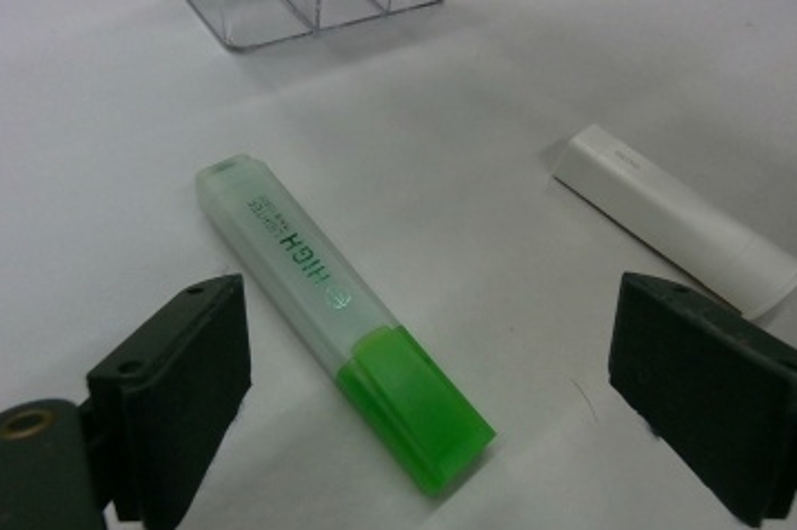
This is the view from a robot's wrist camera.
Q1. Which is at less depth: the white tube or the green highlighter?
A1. green highlighter

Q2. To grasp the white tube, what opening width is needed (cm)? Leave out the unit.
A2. 2.4

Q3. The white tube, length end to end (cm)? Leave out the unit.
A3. 10.2

